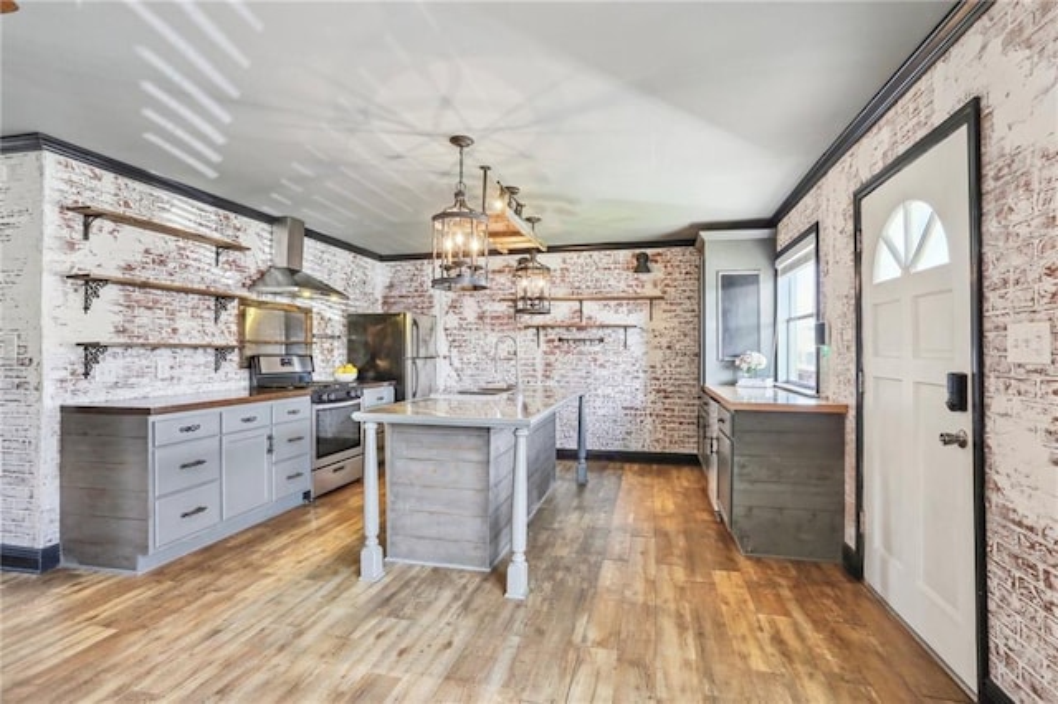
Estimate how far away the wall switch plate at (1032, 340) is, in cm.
168.5
